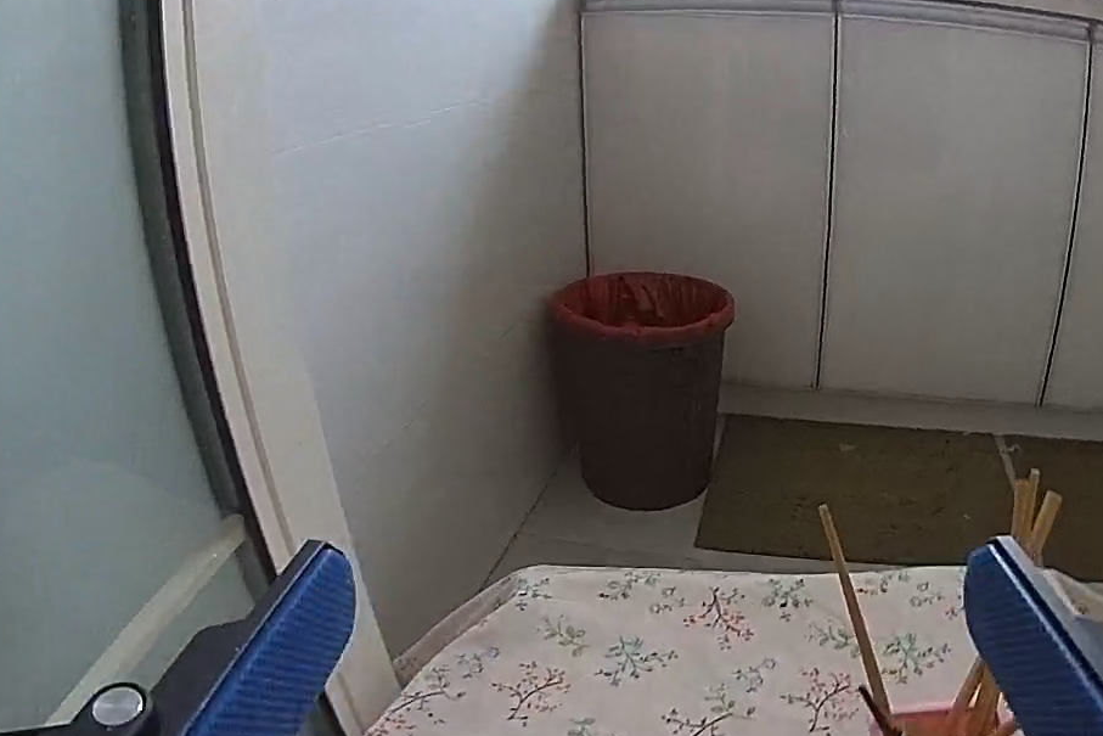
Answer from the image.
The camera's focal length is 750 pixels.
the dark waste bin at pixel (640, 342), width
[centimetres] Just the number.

23.4

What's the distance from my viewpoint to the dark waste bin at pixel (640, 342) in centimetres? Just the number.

98.8

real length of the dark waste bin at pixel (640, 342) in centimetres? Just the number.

37.2

